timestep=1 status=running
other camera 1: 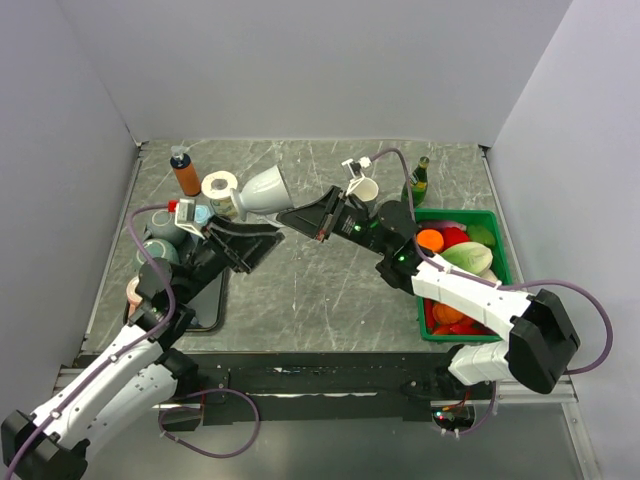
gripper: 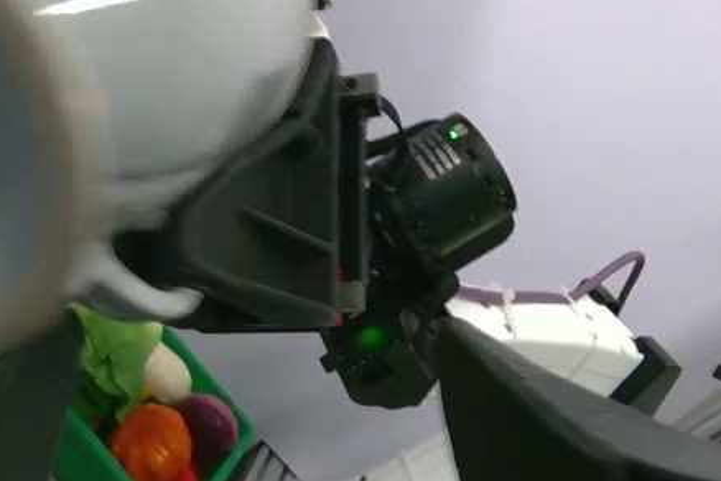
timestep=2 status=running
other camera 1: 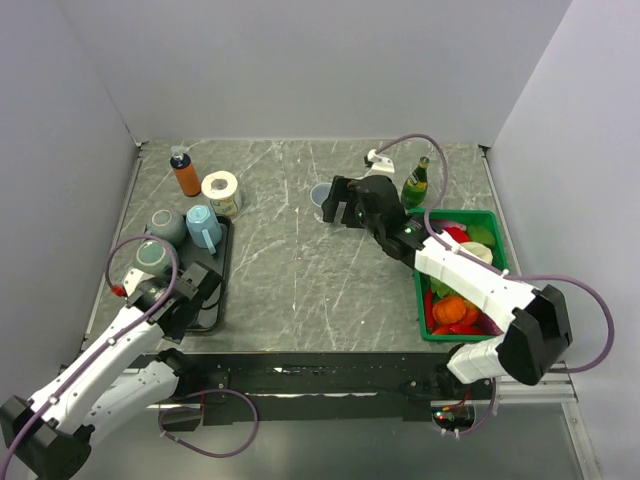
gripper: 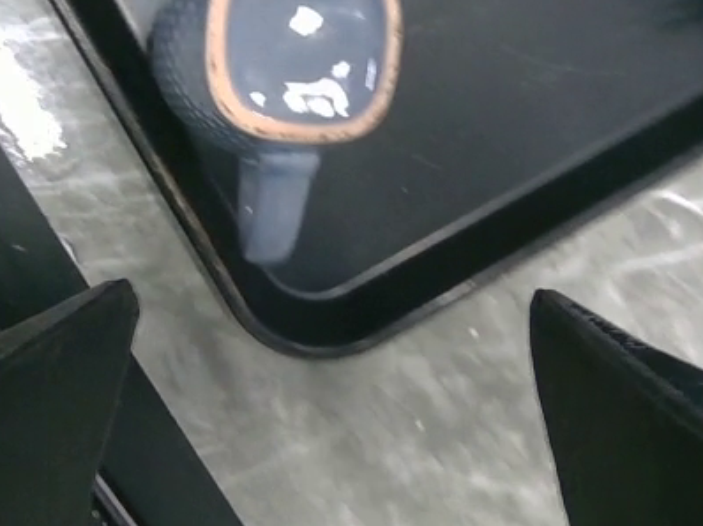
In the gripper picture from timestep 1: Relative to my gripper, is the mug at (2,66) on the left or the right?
Left
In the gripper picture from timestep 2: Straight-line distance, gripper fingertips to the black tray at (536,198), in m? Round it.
About 0.14 m
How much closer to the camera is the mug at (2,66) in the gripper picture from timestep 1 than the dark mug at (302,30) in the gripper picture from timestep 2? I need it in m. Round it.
0.07 m
